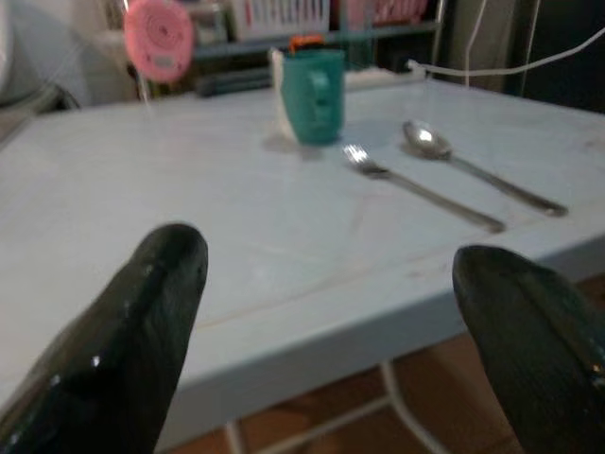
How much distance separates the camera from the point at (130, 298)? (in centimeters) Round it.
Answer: The depth is 7 cm.
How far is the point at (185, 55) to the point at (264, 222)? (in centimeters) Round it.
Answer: Roughly 60 cm in a straight line.
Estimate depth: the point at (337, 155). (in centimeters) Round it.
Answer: It's 41 cm away.
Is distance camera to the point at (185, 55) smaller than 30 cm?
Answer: Nope.
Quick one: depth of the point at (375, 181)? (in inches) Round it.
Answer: 14 in, roughly.
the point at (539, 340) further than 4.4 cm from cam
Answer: Yep.
